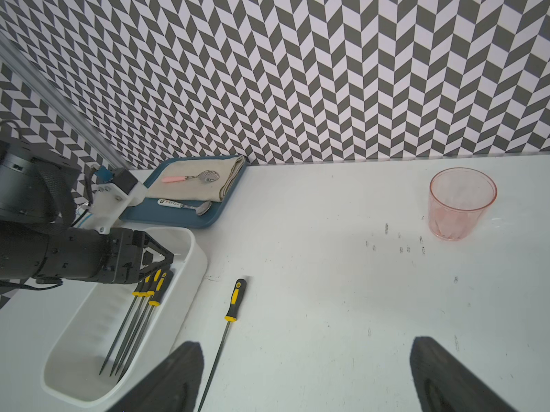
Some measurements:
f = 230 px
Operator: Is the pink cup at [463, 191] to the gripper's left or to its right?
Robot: right
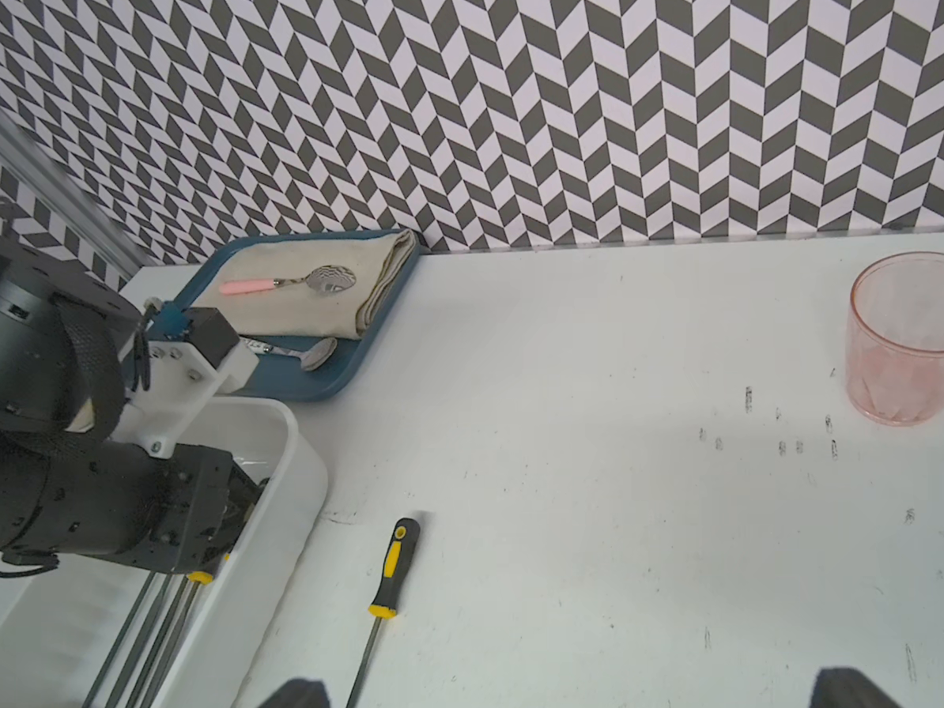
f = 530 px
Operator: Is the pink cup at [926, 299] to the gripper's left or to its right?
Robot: right
